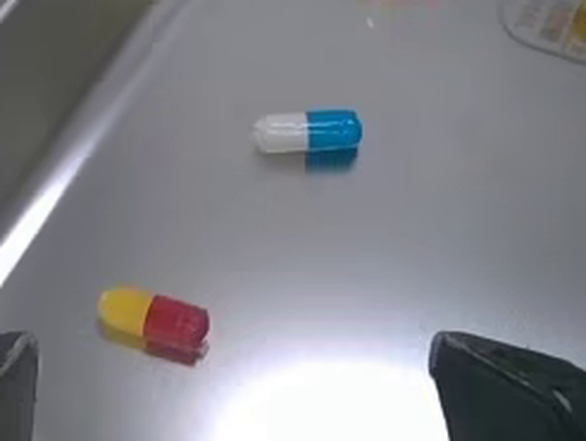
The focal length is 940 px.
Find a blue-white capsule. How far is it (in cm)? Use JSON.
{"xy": [325, 129], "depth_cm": 17.0}
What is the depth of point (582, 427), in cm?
7.4
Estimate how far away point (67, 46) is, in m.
0.17
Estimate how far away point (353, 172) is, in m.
0.17
